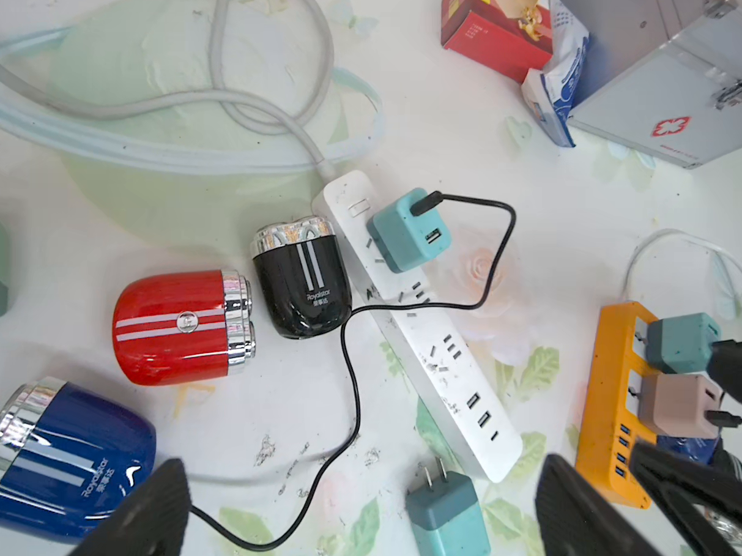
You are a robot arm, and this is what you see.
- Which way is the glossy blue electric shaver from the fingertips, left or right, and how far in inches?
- left 5.3 inches
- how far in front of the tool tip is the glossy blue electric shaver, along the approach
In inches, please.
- 2.3 inches
